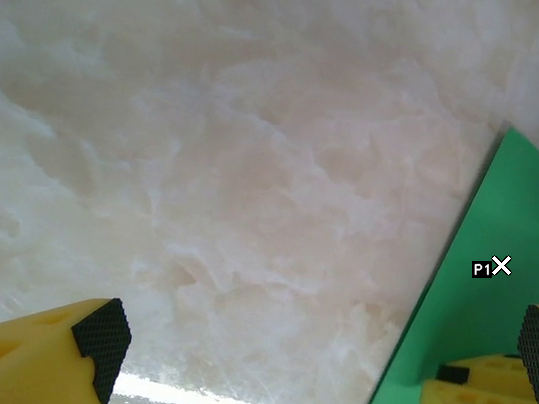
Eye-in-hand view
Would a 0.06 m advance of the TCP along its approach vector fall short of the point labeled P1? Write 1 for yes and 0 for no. 1
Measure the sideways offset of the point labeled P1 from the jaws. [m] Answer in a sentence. Centering the tool tip on the point labeled P1 calls for a sideways translation of 0.104 m right.
